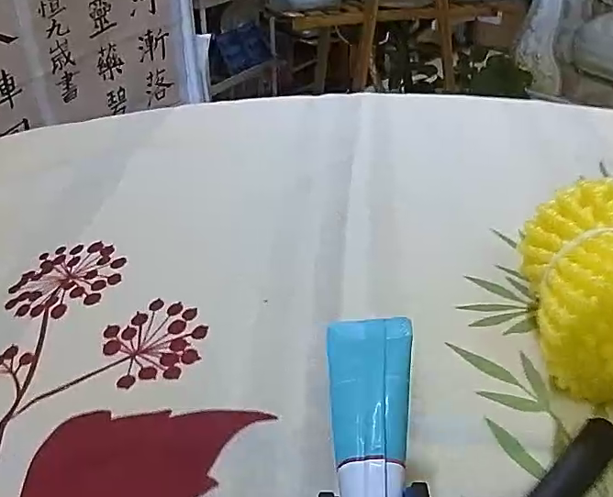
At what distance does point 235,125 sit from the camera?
35.4 centimetres

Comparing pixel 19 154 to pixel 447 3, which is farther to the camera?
pixel 447 3

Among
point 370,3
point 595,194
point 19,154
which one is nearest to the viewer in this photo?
point 595,194

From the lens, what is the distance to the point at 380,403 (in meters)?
0.13

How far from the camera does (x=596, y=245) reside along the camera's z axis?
6.20 inches

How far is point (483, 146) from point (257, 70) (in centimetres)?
135.1

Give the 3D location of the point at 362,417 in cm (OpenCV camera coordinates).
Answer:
(1.3, 4.0, 12.7)

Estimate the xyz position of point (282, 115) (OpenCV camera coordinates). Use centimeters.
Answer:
(-1.7, -8.7, 36.0)

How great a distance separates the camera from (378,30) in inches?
53.06

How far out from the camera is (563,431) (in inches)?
6.05

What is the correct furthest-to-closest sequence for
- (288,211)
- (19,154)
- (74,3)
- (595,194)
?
1. (74,3)
2. (19,154)
3. (288,211)
4. (595,194)

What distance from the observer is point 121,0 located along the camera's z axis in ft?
3.13

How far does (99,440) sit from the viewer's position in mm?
163

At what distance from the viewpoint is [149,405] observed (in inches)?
6.83

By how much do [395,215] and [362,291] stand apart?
0.06 m

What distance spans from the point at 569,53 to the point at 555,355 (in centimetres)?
167.5

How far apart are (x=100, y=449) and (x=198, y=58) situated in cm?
110.7

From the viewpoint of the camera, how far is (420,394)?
17.0cm

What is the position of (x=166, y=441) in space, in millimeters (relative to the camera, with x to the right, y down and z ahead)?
(-44, 57, 161)

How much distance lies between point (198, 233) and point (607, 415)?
0.606 feet

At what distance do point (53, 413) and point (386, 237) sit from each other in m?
0.15

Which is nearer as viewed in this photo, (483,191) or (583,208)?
(583,208)

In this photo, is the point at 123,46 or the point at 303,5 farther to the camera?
the point at 303,5
